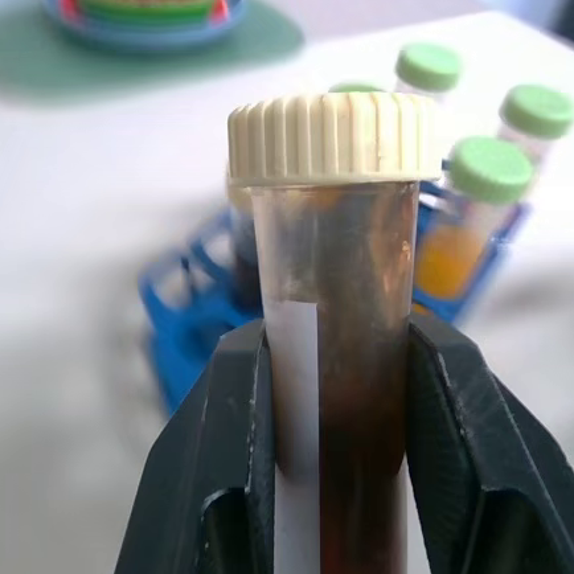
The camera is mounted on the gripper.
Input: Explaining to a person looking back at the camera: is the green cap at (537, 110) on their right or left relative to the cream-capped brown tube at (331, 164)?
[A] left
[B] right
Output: [A] left
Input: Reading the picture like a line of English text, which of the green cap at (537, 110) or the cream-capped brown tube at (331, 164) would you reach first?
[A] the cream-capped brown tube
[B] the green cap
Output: [A] the cream-capped brown tube
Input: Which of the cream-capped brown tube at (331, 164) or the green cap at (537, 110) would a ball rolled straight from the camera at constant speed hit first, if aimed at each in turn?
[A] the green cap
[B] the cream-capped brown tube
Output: [B] the cream-capped brown tube
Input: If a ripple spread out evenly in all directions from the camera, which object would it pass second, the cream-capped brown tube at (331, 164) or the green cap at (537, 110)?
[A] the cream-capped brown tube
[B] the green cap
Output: [B] the green cap
